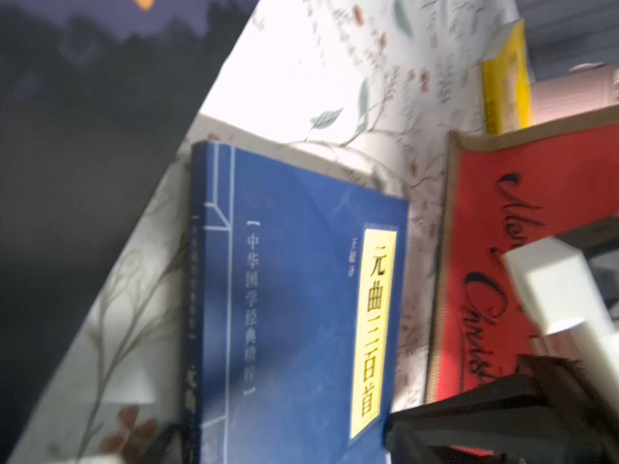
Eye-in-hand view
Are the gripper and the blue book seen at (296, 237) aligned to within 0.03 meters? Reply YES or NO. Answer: NO
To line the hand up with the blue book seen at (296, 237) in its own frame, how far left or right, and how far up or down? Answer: Right: 0.004 meters, up: 0.043 meters.
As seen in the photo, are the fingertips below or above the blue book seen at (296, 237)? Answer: Below.
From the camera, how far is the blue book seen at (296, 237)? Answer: 0.108 meters.
